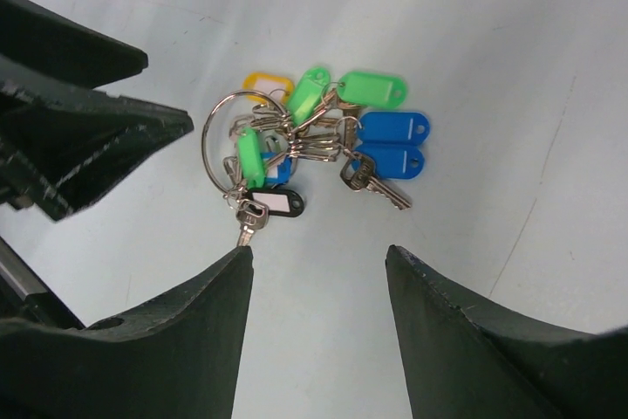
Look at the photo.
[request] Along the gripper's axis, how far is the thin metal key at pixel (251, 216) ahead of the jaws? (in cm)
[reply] The forward offset of the thin metal key at pixel (251, 216) from the gripper's fingertips along the gripper's pointing direction is 9.6 cm.
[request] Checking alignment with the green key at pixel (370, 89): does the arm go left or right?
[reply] Relative to the end effector, the green key at pixel (370, 89) falls on the right.
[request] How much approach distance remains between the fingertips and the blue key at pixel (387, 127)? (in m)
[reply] Counting only the direction the gripper points, the blue key at pixel (387, 127) is ahead of the jaw tips by 0.117 m.
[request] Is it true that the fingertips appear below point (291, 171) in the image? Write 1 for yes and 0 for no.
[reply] 1.
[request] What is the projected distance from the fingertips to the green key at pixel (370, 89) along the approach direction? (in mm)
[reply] The axial distance from the jaws to the green key at pixel (370, 89) is 142 mm.
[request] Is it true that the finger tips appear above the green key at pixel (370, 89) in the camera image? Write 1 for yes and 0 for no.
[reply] 0.
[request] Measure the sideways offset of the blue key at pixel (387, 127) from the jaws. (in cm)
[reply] Measured left/right from the fingertips, the blue key at pixel (387, 127) sits 4.4 cm to the right.
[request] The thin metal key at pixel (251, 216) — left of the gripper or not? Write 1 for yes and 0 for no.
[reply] 1
